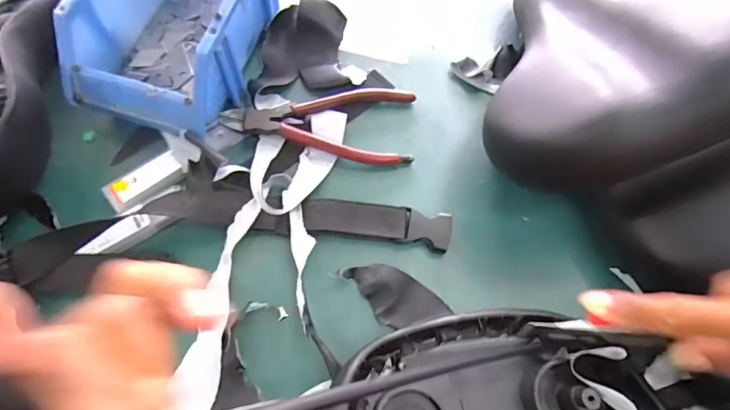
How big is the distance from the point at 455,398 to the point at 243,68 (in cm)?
30.3

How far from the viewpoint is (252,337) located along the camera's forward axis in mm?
292

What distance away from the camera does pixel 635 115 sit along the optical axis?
0.247 m

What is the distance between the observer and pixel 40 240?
30.2 cm

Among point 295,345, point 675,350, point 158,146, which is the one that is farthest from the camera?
point 158,146

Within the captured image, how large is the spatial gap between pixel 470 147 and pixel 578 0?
13.5 cm

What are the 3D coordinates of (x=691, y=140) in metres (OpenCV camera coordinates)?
(0.176, -0.035, 0.247)

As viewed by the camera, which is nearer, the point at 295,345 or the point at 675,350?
the point at 675,350

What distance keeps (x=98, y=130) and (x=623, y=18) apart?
406mm

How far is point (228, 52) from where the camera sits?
1.086 feet

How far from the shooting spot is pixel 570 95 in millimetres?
281

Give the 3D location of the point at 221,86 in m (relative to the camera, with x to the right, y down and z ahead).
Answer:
(-0.116, -0.095, 0.355)

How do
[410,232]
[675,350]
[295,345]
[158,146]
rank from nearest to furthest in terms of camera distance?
[675,350], [295,345], [410,232], [158,146]

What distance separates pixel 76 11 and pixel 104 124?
0.290 feet

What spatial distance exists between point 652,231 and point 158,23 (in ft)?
1.447

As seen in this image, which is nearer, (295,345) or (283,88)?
(295,345)

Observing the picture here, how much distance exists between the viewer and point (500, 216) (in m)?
0.349

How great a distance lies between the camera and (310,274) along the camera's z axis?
31.2 cm

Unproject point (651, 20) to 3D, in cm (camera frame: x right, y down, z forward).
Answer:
(18.2, -11.7, 29.1)

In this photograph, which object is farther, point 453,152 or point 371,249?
point 453,152

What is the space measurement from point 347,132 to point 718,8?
247mm

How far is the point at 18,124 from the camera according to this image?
29.1 centimetres

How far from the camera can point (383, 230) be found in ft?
1.086
